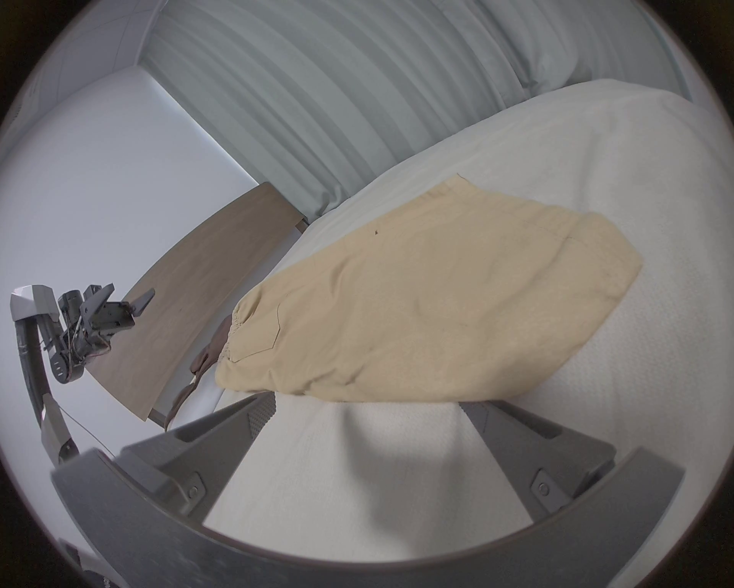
Question: From the camera, how far is the surface at (280, 225) (cm)? A rough figure will do. Tell me briefly.
Answer: Approximately 121 centimeters.

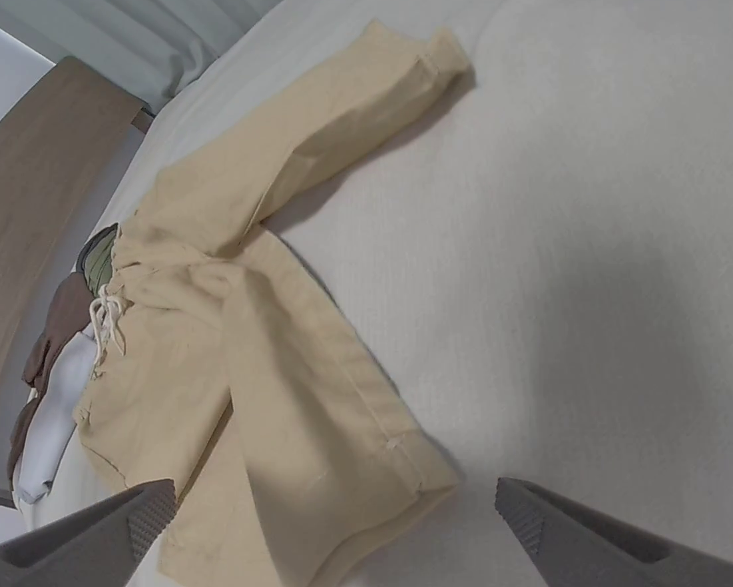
Question: From the camera, how far is the surface at (366, 518) (cm)? A rough figure will do. Tell me briefly.
Answer: Approximately 10 centimeters.

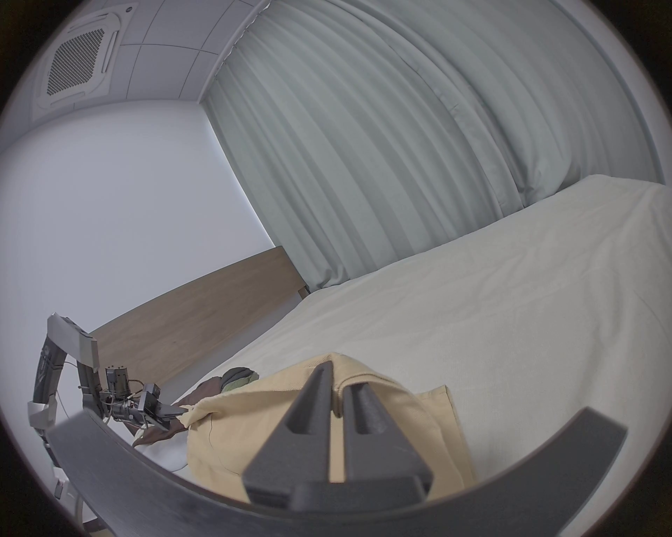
Question: From the camera, how far is the surface at (442, 411) (cm)? A rough figure will do. Tell me briefly.
Answer: Approximately 15 centimeters.

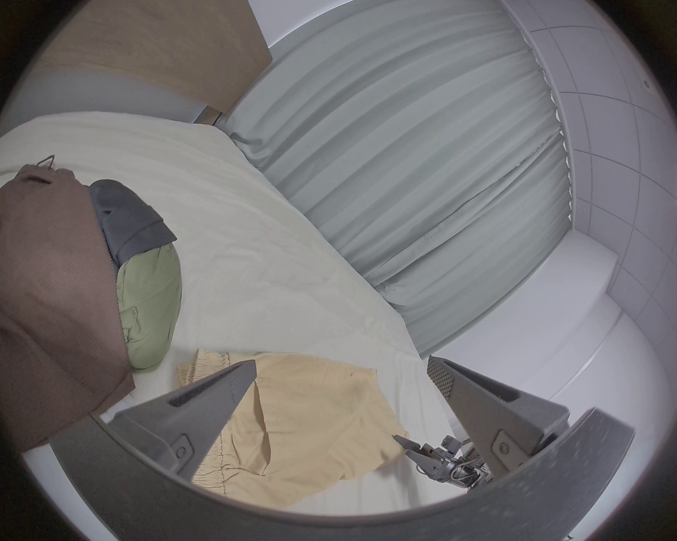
Question: From the camera, how far is the surface at (266, 283) (cm)? A rough figure will do. Tell me briefly.
Answer: Approximately 39 centimeters.

